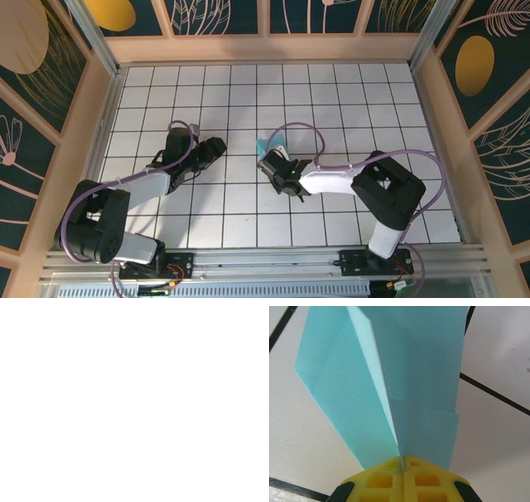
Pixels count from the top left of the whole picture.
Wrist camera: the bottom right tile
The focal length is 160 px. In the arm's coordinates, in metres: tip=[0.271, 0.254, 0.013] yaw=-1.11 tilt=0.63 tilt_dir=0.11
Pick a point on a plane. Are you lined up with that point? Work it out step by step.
Plane: pixel (412, 379)
Going straight down, the gripper lands at: (401, 463)
Error right in the image ≈ 0.007 m
Error up in the image ≈ 0.050 m
Image right, in the arm's axes = (cos(yaw), sin(yaw)) = (cos(-1.11), sin(-1.11)) = (0.445, -0.896)
Image up, in the arm's axes = (-sin(yaw), cos(yaw)) = (0.896, 0.445)
Move = error right × image right + error up × image up = 0.007 × (0.445, -0.896) + 0.050 × (0.896, 0.445) = (0.048, 0.016) m
Target = tip + move = (0.271, 0.254) + (0.048, 0.016) = (0.319, 0.270) m
Distance to move = √(0.048² + 0.016²) = 0.051 m
Lined up (within 0.02 m)? 0.051 ≥ 0.02, so no
